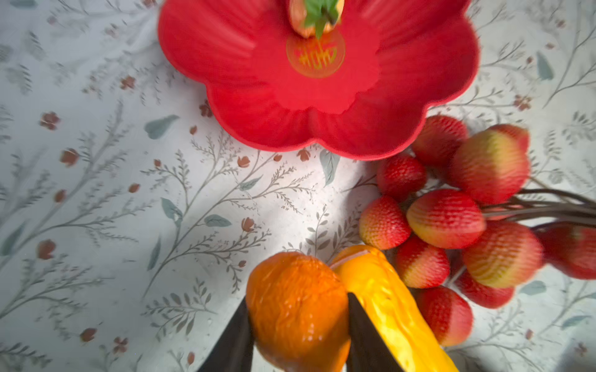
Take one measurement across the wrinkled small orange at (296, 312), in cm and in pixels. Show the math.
Real size ≈ 3.7 cm
Edges: (249, 314), (348, 310)
Size in the image = sqrt((348 - 249)^2 + (314 - 310)^2) = 99 px
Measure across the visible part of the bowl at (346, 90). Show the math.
Real size ≈ 20.5 cm
Edges: (195, 80), (472, 80)
Size in the image = 472 - 195 = 277 px
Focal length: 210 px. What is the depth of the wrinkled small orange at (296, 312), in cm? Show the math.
Depth = focal length * real size / size in the image = 210 * 3.7 / 99 = 7.8 cm
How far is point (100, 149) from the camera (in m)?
0.188
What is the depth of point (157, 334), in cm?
16.5
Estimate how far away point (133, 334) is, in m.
0.164
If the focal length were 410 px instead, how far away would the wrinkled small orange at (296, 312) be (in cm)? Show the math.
Depth = focal length * real size / size in the image = 410 * 3.7 / 99 = 15.3 cm
